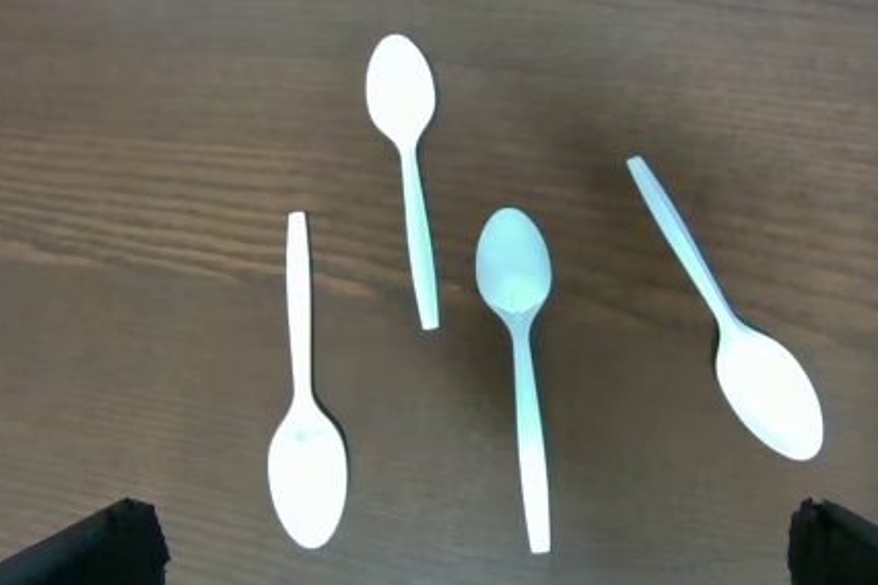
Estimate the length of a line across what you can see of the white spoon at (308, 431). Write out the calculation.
Physical size ~ 15.5 cm
Edges: (308, 237), (308, 546)
Size in the image = 546 - 237 = 309 px
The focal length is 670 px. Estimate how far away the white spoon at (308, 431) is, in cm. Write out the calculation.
Depth = focal length * physical size / size in the image = 670 * 15.5 / 309 = 33.6 cm
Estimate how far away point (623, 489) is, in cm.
30.0
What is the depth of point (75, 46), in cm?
41.8
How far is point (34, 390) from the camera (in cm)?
34.4
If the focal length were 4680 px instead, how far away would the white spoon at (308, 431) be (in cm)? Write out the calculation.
Depth = focal length * physical size / size in the image = 4680 * 15.5 / 309 = 234.8 cm
